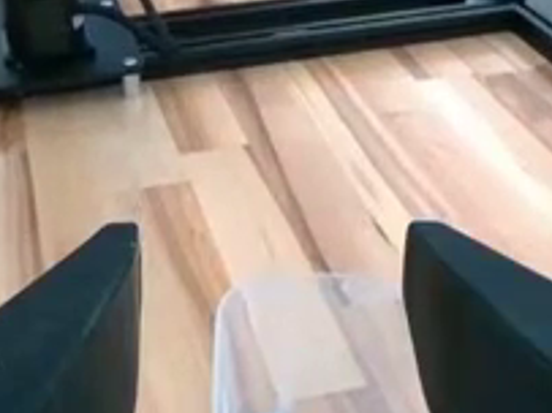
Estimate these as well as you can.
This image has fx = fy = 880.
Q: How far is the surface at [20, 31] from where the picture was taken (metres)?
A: 0.61 m
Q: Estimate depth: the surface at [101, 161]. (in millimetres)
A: 570 mm
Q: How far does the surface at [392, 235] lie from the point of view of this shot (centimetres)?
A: 52 cm
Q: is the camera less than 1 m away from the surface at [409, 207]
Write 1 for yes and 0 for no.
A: 1
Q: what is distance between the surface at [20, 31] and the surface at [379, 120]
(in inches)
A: 10 in
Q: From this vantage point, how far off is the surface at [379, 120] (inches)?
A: 24 in
